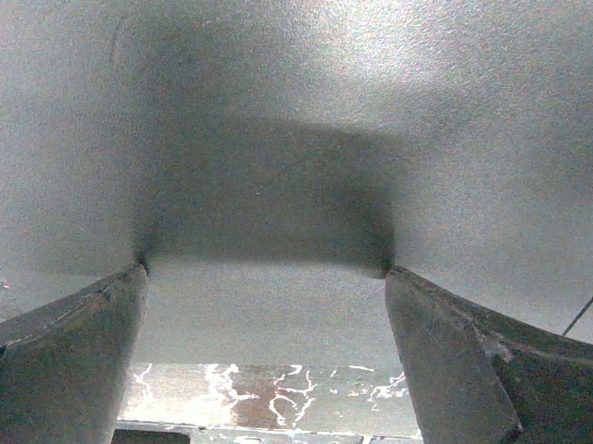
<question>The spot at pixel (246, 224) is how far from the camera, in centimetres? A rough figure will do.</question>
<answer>approximately 14 cm</answer>
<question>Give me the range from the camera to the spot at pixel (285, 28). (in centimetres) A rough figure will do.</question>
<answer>approximately 10 cm</answer>
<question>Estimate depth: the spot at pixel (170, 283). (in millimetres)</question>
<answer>approximately 152 mm</answer>
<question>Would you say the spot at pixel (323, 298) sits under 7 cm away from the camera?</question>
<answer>no</answer>
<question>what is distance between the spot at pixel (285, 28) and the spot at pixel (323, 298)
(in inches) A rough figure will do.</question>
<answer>approximately 4 in</answer>
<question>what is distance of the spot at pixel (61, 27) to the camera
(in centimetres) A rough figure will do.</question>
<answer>approximately 9 cm</answer>
